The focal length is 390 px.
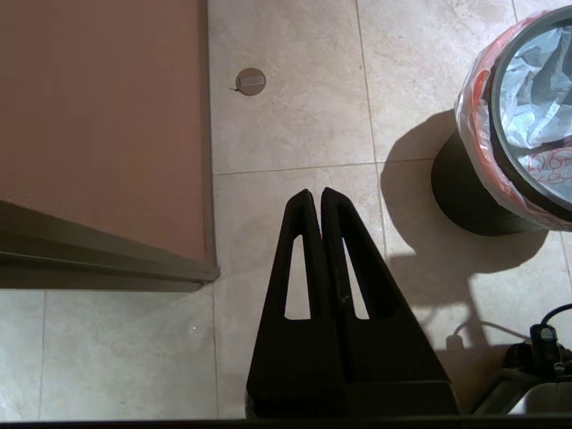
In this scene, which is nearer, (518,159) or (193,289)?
(518,159)

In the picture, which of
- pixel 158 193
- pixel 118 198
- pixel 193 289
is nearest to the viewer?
pixel 118 198

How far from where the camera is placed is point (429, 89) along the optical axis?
73.9cm

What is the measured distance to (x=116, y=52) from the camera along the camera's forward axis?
35.8cm

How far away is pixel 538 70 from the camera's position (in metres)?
0.488

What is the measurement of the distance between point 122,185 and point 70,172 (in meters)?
0.082

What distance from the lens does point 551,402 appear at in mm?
419

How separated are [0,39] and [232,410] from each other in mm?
593

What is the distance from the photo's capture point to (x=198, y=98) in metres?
0.661

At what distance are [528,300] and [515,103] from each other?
0.361 m

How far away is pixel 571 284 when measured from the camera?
26.05 inches

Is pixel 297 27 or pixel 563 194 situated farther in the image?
pixel 297 27

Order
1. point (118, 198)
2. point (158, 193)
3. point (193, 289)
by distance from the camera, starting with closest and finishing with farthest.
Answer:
point (118, 198)
point (158, 193)
point (193, 289)

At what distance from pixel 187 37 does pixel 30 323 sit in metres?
0.569

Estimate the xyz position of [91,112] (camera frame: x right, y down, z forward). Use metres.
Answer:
(-0.154, -0.080, 0.303)

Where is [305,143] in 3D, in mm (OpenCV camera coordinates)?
(34, -133, 734)

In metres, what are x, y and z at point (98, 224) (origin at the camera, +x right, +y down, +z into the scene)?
(-0.147, 0.008, 0.300)

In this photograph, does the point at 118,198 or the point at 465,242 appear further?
the point at 465,242

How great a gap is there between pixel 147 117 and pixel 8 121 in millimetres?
221

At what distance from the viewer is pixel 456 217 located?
0.672 metres

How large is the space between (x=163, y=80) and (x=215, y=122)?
0.851ft

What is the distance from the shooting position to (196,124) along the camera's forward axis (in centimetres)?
63.9

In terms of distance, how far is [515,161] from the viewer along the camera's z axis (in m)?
0.428
